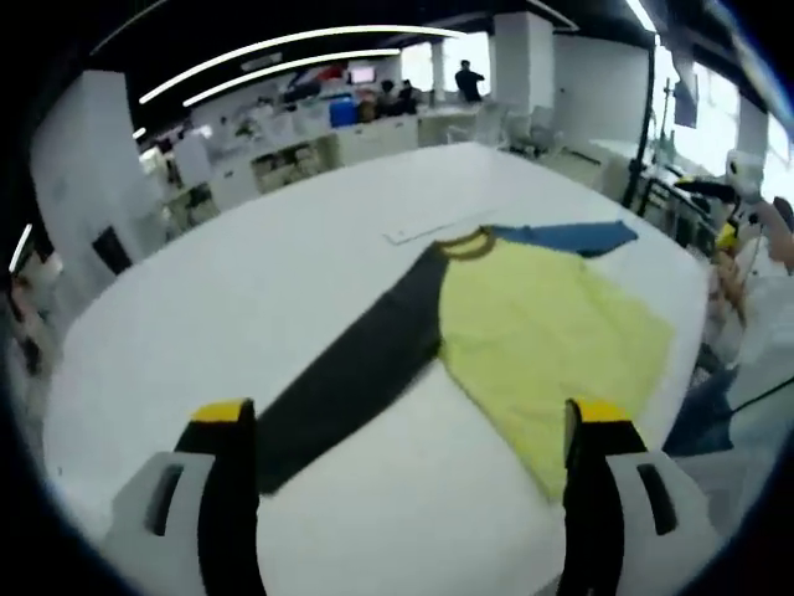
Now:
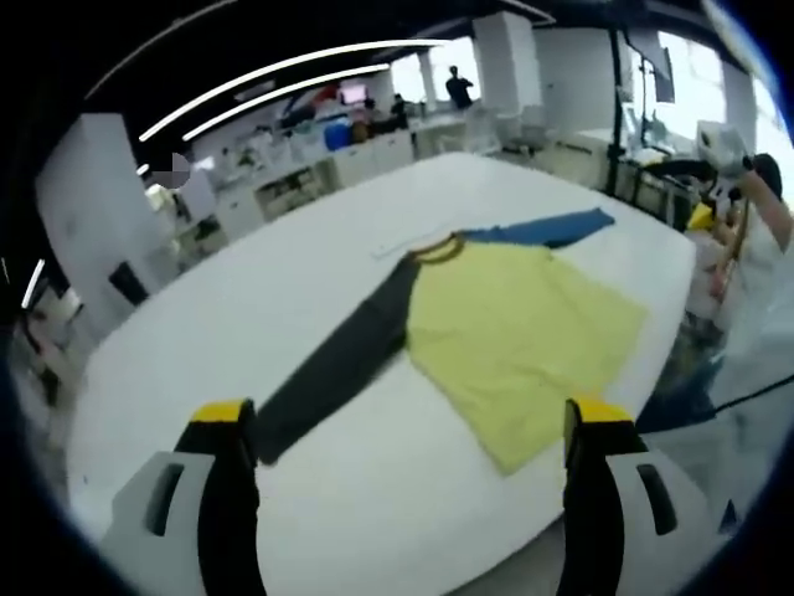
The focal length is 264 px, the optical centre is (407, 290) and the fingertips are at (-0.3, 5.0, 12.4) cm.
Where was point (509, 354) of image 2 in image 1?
[548, 368]
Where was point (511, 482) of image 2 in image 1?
[557, 509]
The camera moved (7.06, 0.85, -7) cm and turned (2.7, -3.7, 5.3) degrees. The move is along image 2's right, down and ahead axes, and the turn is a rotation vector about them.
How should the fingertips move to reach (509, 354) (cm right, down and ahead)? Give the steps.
In image 1: (548, 368)
Lens distortion: too large to triangulate
Depth by eye ≈ 34.0 cm
Right of the camera ≈ 14.1 cm
Down from the camera ≈ 8.9 cm
Offset = (right, down, depth) − fingertips = (14.1, 8.9, 34.0) − (-0.3, 5.0, 12.4) = (14.4, 3.9, 21.6) cm
Between the fingers? no
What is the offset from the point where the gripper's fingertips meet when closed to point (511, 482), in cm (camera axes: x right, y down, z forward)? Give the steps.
In image 1: (557, 509)
Lens distortion: too large to triangulate
Depth by eye ≈ 21.4 cm
Right of the camera ≈ 11.3 cm
Down from the camera ≈ 20.9 cm
Offset = (right, down, depth) − fingertips = (11.3, 20.9, 21.4) − (-0.3, 5.0, 12.4) = (11.6, 15.9, 9.0) cm
Between the fingers? no
